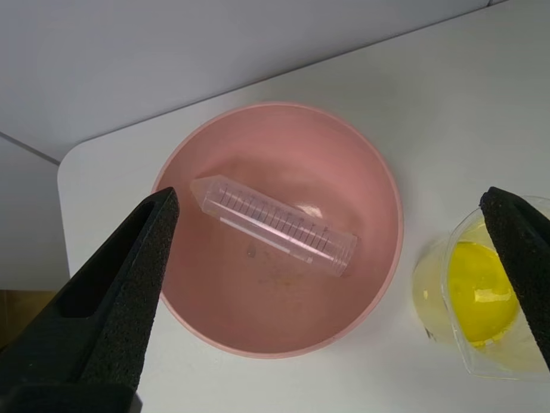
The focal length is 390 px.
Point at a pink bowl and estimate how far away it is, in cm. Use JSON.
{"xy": [260, 305], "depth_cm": 26.9}
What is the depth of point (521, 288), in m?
0.099
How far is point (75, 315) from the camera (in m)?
0.074
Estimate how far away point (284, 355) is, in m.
0.205
